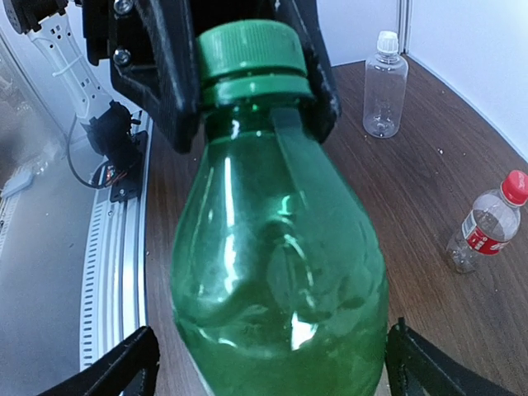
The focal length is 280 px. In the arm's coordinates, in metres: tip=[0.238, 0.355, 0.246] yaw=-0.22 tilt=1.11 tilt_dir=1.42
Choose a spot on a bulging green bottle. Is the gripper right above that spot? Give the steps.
Bulging green bottle: pixel (279, 280)
Spot straight below the gripper: (272, 346)
Error right in the image ≈ 0.009 m
Error up in the image ≈ 0.005 m
Image right, in the arm's axes = (cos(yaw), sin(yaw)) = (cos(-0.22), sin(-0.22)) = (0.976, -0.218)
Image up, in the arm's axes = (-sin(yaw), cos(yaw)) = (0.218, 0.976)
Move = error right × image right + error up × image up = 0.009 × (0.976, -0.218) + 0.005 × (0.218, 0.976) = (0.010, 0.003) m
Goal = tip + move = (0.238, 0.355) + (0.010, 0.003) = (0.248, 0.358) m
Distance to move = √(0.010² + 0.003²) = 0.010 m
Lined up (within 0.02 m)? 0.010 < 0.02, so yes
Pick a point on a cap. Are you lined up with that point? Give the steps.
Cap: pixel (388, 40)
Spot straight below the gripper: (272, 346)
Error right in the image ≈ 0.171 m
Error up in the image ≈ 0.367 m
Image right, in the arm's axes = (cos(yaw), sin(yaw)) = (cos(-0.22), sin(-0.22)) = (0.976, -0.218)
Image up, in the arm's axes = (-sin(yaw), cos(yaw)) = (0.218, 0.976)
Move = error right × image right + error up × image up = 0.171 × (0.976, -0.218) + 0.367 × (0.218, 0.976) = (0.247, 0.321) m
Goal = tip + move = (0.238, 0.355) + (0.247, 0.321) = (0.485, 0.676) m
Distance to move = √(0.247² + 0.321²) = 0.405 m
Lined up (within 0.02 m)? 0.405 ≥ 0.02, so no
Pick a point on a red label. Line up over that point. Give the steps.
Red label: pixel (483, 243)
Spot straight below the gripper: (272, 346)
Error right in the image ≈ 0.208 m
Error up in the image ≈ 0.093 m
Image right, in the arm's axes = (cos(yaw), sin(yaw)) = (cos(-0.22), sin(-0.22)) = (0.976, -0.218)
Image up, in the arm's axes = (-sin(yaw), cos(yaw)) = (0.218, 0.976)
Move = error right × image right + error up × image up = 0.208 × (0.976, -0.218) + 0.093 × (0.218, 0.976) = (0.223, 0.045) m
Goal = tip + move = (0.238, 0.355) + (0.223, 0.045) = (0.461, 0.400) m
Distance to move = √(0.223² + 0.045²) = 0.227 m
Already lined up (within 0.02 m)? 0.227 ≥ 0.02, so no
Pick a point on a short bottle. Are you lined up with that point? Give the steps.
Short bottle: pixel (385, 68)
Spot straight below the gripper: (272, 346)
Error right in the image ≈ 0.166 m
Error up in the image ≈ 0.359 m
Image right, in the arm's axes = (cos(yaw), sin(yaw)) = (cos(-0.22), sin(-0.22)) = (0.976, -0.218)
Image up, in the arm's axes = (-sin(yaw), cos(yaw)) = (0.218, 0.976)
Move = error right × image right + error up × image up = 0.166 × (0.976, -0.218) + 0.359 × (0.218, 0.976) = (0.240, 0.314) m
Goal = tip + move = (0.238, 0.355) + (0.240, 0.314) = (0.478, 0.669) m
Distance to move = √(0.240² + 0.314²) = 0.395 m
Lined up (within 0.02 m)? 0.395 ≥ 0.02, so no
